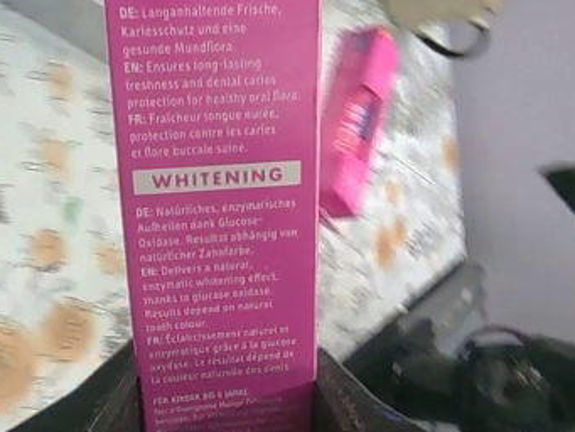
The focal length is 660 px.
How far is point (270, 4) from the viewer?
0.101 meters

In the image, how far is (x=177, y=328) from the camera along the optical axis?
0.111 m

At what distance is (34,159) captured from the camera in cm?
28.5

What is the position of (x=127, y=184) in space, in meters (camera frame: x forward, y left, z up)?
(0.104, 0.025, 0.005)

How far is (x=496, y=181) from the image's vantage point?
817 mm

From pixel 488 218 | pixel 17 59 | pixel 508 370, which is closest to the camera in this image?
pixel 17 59

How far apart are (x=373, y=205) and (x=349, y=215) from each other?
112mm

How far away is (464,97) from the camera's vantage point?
815mm

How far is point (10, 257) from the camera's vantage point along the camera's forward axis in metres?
0.272

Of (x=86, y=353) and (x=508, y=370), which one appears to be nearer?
(x=86, y=353)

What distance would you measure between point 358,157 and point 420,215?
0.217 metres

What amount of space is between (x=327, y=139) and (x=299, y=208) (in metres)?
0.387

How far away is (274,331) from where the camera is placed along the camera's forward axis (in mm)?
115

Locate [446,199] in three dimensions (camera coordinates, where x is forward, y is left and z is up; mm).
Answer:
(757, -175, 17)

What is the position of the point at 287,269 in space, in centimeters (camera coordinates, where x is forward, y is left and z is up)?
(11.2, 0.0, -0.9)

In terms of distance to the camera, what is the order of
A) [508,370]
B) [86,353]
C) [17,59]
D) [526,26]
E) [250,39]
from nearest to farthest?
[250,39], [17,59], [86,353], [508,370], [526,26]

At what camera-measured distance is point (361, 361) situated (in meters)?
0.557

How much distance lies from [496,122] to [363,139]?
354mm

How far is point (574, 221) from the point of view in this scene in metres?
0.782

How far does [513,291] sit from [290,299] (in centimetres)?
77.4

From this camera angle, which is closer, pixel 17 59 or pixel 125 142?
pixel 125 142
